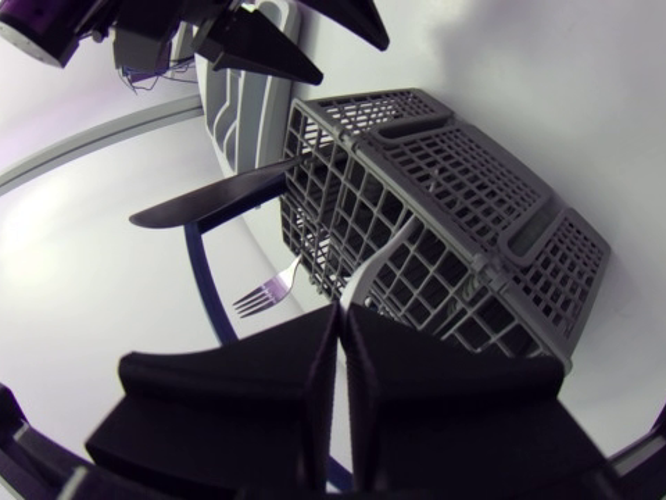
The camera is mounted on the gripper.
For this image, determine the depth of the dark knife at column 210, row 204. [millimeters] 186 mm.
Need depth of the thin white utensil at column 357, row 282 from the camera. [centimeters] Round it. 12 cm.
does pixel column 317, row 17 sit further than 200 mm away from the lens Yes.
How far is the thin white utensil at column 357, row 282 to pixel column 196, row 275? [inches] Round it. 4 in.
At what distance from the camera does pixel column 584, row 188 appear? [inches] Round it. 6 in.
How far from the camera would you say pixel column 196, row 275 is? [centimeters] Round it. 17 cm.
